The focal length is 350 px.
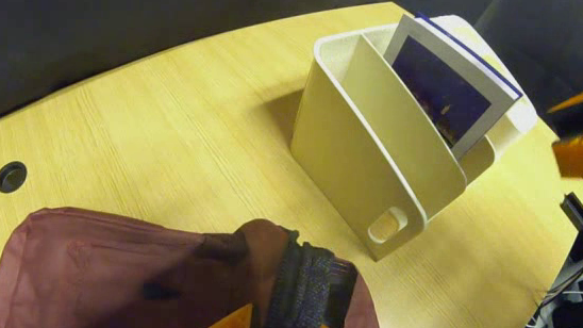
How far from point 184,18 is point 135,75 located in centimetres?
14.0

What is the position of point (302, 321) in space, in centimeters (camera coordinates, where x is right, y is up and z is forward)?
(0.5, -6.2, 10.8)

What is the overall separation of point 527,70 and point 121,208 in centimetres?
131.3

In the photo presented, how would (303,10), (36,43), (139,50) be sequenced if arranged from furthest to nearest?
(303,10)
(139,50)
(36,43)

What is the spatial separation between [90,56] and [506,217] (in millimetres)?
752

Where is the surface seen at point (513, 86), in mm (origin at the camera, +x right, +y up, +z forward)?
(247, 98, 311)

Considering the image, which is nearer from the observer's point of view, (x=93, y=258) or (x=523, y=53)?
(x=93, y=258)

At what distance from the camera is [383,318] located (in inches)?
14.96

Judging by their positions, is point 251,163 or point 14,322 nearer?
point 14,322

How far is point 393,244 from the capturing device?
375mm

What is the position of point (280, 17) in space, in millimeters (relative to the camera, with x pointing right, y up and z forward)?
(-18, 352, 663)

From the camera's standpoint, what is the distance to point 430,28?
0.346 m

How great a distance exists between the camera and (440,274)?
429mm

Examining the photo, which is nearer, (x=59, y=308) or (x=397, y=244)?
(x=59, y=308)

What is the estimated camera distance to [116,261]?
309 millimetres

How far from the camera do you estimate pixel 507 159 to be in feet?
1.941

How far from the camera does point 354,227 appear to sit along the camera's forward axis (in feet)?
1.433

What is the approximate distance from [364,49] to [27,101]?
53.0 centimetres

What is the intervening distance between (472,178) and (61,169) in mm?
560

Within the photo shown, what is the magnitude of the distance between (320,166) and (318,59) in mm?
161

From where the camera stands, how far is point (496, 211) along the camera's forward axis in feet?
1.680

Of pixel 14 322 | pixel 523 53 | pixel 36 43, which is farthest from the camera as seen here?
pixel 523 53

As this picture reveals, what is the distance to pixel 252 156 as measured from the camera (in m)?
0.484
